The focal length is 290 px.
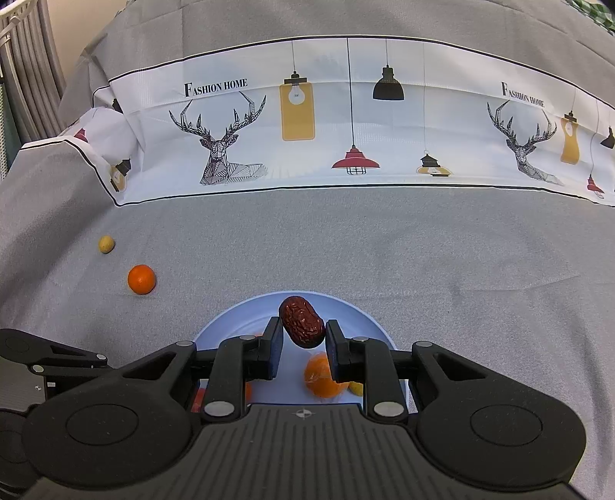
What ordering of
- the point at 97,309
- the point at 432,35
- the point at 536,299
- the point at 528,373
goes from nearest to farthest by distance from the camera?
the point at 528,373, the point at 536,299, the point at 97,309, the point at 432,35

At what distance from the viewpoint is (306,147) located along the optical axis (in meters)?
0.49

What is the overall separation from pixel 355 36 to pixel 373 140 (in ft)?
0.66

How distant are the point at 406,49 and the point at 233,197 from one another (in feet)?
1.30

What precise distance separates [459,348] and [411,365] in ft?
0.63

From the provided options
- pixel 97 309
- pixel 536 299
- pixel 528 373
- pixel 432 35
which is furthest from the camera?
pixel 432 35

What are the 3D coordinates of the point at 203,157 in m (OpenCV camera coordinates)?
(-0.196, -0.193, 0.506)

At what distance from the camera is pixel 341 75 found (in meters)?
0.43

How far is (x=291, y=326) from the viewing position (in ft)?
0.46

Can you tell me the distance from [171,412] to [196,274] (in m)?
0.30

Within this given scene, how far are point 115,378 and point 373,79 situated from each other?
53.0 centimetres

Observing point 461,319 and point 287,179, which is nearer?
point 461,319

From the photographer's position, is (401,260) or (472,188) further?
(472,188)

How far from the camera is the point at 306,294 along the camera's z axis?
27.3 centimetres

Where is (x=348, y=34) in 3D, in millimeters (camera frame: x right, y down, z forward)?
(74, -387, 383)

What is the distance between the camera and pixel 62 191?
32.2 cm

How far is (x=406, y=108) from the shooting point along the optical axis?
44.3 centimetres

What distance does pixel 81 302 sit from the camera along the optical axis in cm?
30.9

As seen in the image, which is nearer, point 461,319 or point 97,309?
point 461,319

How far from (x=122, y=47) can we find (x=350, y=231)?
0.60 metres

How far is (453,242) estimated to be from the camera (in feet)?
1.08

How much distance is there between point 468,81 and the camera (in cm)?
38.8

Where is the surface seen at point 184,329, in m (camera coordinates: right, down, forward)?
(-0.130, 0.076, 0.283)
